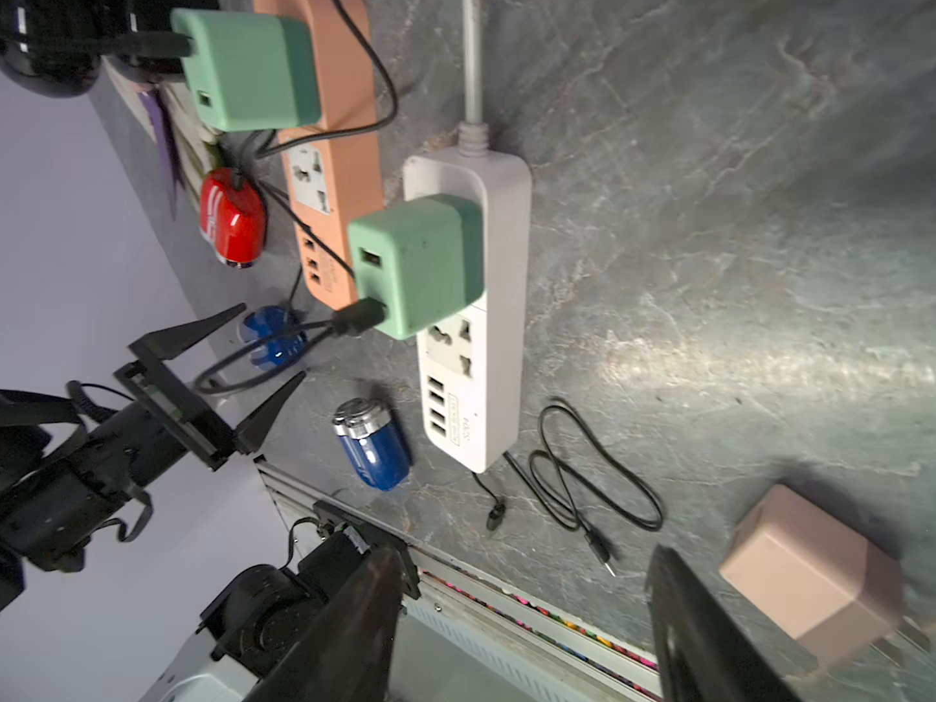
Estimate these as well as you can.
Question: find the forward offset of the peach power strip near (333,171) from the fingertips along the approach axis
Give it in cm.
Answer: 17.3

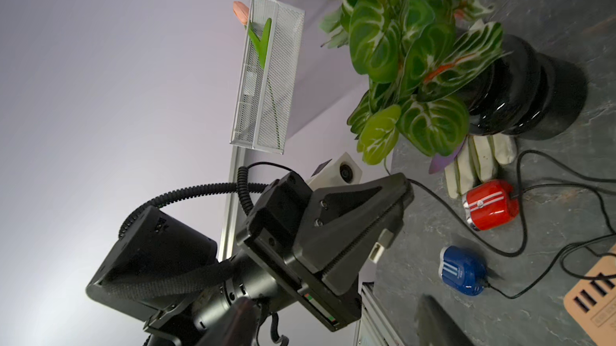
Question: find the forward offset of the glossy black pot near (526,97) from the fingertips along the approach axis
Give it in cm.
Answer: 20.0

